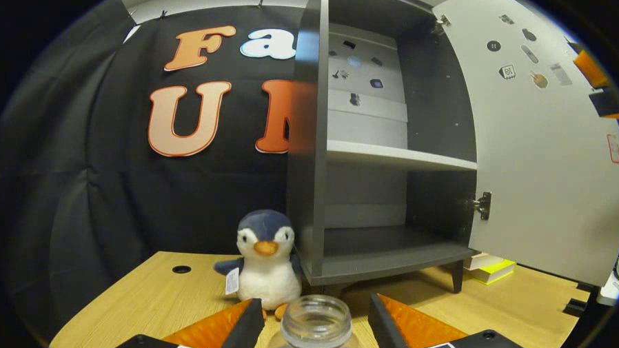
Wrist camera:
(1) The pale wooden desk at [162, 295] is how far from the surface at [465, 181] (centimetres)? A rough figure will do. Answer in a sentence.
Solution: Measured point to point, the surface at [465, 181] and the pale wooden desk at [162, 295] are 72 centimetres apart.
(2) Given the pale wooden desk at [162, 295] and the surface at [192, 172], return the one closer to the camera. Answer in a sentence.
Solution: The pale wooden desk at [162, 295] and the surface at [192, 172] differ in depth, and the closer of them is the pale wooden desk at [162, 295].
(3) Okay, the surface at [465, 181] versus the surface at [274, 285]: which one's closer to the camera? Answer in a sentence.
Solution: The surface at [465, 181] and the surface at [274, 285] differ in depth, and the closer of them is the surface at [274, 285].
(4) Looking at this photo, what's the depth of the surface at [236, 42] (centimetres)? A rough figure will do. Answer in a sentence.
Solution: The estimated depth of the surface at [236, 42] from the camera is 72 centimetres.
(5) Which is nearer to us in this shot, the surface at [326, 38] or the surface at [171, 276]? Answer in a sentence.
Solution: From the camera's viewpoint, the closer of the surface at [326, 38] and the surface at [171, 276] is the surface at [326, 38].
(6) Depth to the surface at [253, 120], please. Answer in centimetres. A rough figure will do. Answer in a sentence.
Solution: The distance between the lens and the surface at [253, 120] is 68 centimetres.
(7) how far between the surface at [253, 120] and the surface at [274, 285]
Answer in centimetres. A rough figure will do. Answer in a sentence.
Solution: Taking depth into account, the surface at [253, 120] and the surface at [274, 285] are 56 centimetres apart.
